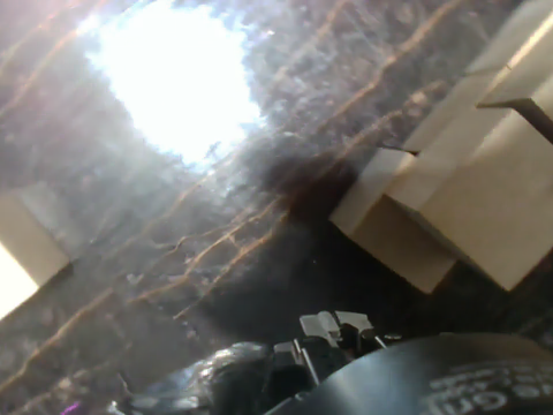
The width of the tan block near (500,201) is 5.9 centimeters.
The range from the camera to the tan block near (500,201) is 19.4 centimeters.
